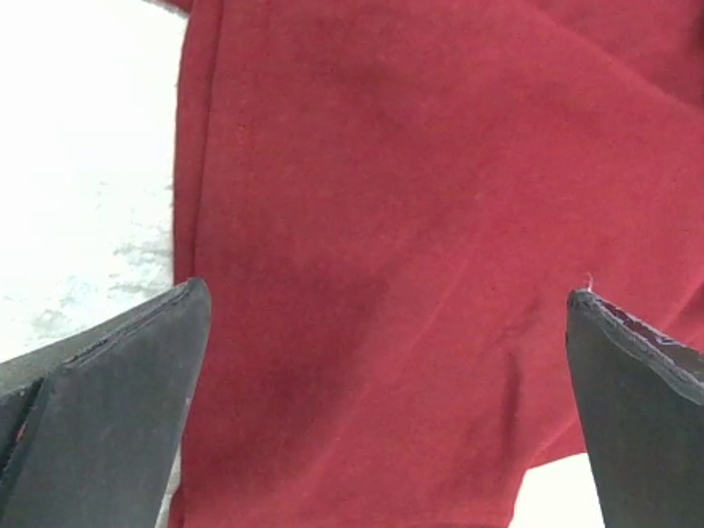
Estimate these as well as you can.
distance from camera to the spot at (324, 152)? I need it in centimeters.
I'd say 26 cm.
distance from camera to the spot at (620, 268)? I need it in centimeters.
I'd say 36 cm.
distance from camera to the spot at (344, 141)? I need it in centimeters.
I'd say 26 cm.
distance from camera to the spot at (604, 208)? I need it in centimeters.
I'd say 35 cm.
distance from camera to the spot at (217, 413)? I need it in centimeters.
I'd say 27 cm.
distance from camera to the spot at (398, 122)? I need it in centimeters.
I'd say 27 cm.
